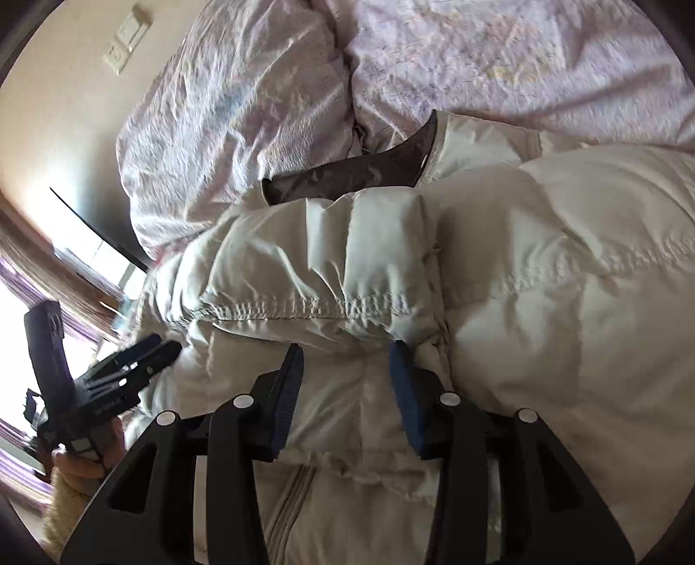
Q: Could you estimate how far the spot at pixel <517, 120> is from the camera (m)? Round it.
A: Roughly 0.17 meters.
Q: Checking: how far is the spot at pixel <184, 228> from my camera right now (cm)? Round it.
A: Roughly 42 centimeters.
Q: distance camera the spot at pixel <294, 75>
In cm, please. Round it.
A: Roughly 22 centimeters.
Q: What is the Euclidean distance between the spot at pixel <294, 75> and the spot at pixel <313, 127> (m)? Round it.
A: Roughly 0.07 meters.
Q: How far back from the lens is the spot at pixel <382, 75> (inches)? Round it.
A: Roughly 8 inches.
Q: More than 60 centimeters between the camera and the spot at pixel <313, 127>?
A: Nope.
